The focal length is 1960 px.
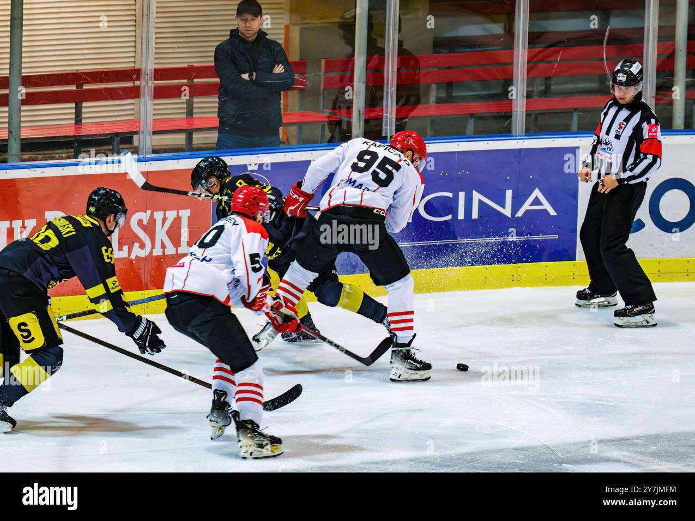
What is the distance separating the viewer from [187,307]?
295 inches

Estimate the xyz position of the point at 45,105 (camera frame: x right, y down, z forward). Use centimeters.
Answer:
(-188, -96, 1224)

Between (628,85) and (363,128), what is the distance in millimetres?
2565

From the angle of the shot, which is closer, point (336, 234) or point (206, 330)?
point (206, 330)

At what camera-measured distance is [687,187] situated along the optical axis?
14326 millimetres

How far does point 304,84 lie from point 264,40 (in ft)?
1.91

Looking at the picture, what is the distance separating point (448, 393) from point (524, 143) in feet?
16.0

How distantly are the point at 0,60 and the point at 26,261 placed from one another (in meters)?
4.10

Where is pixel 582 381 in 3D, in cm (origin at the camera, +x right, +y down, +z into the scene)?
(120, 61, 998)

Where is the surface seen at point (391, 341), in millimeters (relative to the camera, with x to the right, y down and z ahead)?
(231, 431, 10390)

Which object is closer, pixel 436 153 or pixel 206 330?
pixel 206 330

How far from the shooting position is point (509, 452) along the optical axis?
7.73 m

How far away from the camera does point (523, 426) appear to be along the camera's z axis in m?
8.43

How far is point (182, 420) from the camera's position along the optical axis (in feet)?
27.8

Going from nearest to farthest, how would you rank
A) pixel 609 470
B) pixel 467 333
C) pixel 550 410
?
pixel 609 470, pixel 550 410, pixel 467 333

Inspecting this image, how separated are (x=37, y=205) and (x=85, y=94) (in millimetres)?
945

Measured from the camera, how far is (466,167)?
13952 mm

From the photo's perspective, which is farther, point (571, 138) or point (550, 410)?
point (571, 138)

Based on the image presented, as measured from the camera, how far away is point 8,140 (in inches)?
471

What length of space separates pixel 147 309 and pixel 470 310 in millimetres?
2139

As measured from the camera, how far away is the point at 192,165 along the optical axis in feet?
41.7

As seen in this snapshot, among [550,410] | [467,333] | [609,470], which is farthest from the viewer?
[467,333]

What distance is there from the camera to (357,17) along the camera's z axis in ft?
45.0
